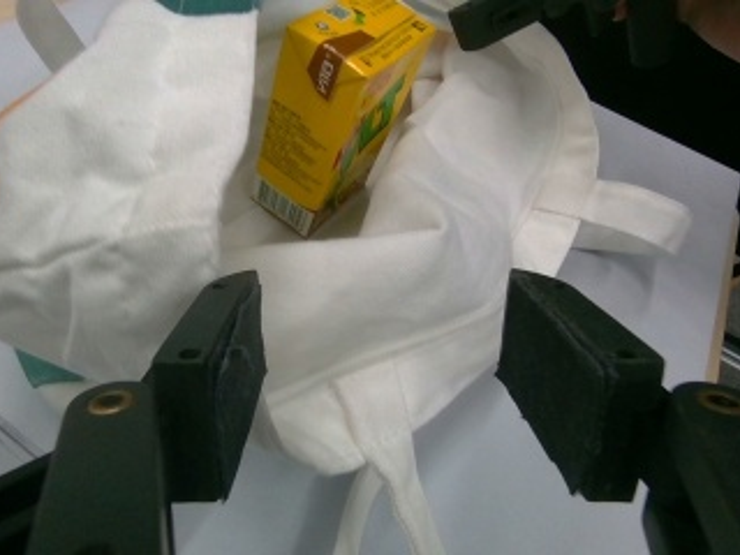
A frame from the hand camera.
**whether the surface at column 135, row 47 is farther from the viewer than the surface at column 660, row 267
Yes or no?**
No

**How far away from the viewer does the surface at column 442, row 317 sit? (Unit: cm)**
Its depth is about 19.4 cm.

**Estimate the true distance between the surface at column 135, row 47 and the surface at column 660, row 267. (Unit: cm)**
approx 33.8 cm

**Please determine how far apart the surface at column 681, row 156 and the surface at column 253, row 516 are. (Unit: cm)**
Approximately 43.6 cm.

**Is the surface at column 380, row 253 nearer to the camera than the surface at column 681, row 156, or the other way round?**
The closer one is the surface at column 380, row 253.

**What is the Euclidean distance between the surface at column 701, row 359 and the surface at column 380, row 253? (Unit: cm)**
They're about 23.9 cm apart.

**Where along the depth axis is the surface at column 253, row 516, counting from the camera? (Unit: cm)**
19.0 cm from the camera.

